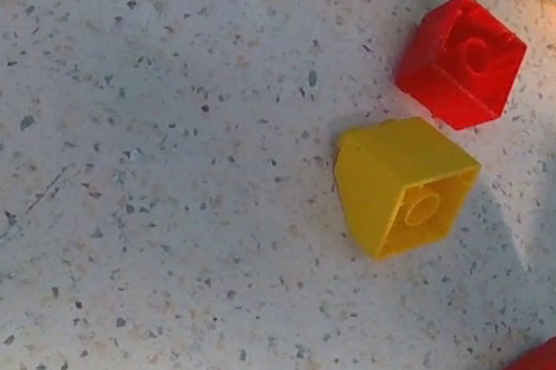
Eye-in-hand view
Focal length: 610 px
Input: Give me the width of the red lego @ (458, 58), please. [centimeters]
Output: About 3.9 centimeters.
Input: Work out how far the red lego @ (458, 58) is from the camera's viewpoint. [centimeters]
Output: About 20.0 centimeters.
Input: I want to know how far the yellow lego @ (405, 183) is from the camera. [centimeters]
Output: About 17.4 centimeters.
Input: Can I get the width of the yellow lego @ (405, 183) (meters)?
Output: About 0.043 meters.
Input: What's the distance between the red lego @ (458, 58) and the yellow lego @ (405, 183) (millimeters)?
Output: About 57 millimeters.
